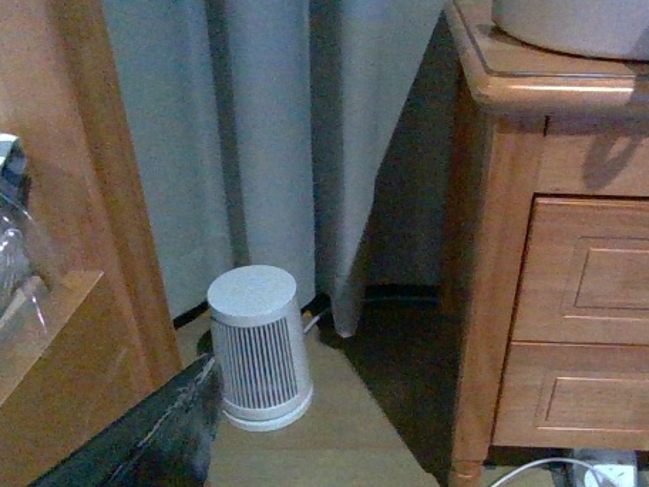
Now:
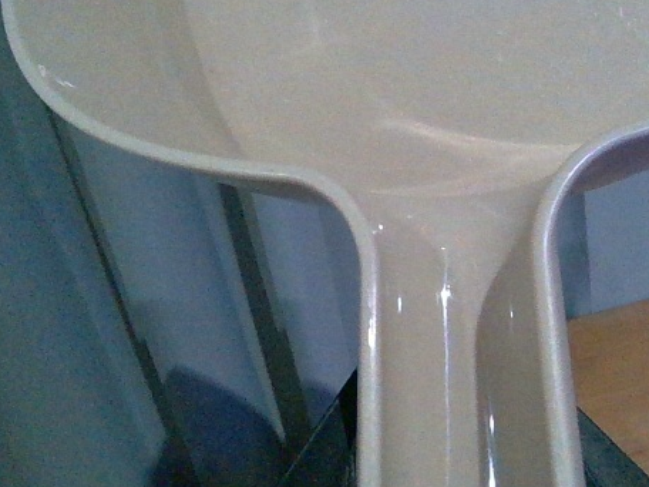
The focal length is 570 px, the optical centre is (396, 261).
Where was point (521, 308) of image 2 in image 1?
moved
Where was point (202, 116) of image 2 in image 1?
out of view
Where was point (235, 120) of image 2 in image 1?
out of view
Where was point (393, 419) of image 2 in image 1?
moved
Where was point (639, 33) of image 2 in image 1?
out of view
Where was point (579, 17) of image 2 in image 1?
out of view
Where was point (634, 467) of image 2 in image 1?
on the gripper
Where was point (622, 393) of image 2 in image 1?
out of view
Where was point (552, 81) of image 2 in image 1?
out of view
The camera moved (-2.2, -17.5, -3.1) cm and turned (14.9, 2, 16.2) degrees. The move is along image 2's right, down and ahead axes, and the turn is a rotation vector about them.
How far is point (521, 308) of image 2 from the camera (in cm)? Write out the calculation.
Match in image 1: it moved, so can't triangulate
Estimated depth ≈ 7.7 cm
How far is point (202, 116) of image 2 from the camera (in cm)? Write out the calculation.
Match in image 1: out of view, so can't triangulate
Estimated depth ≈ 17.3 cm
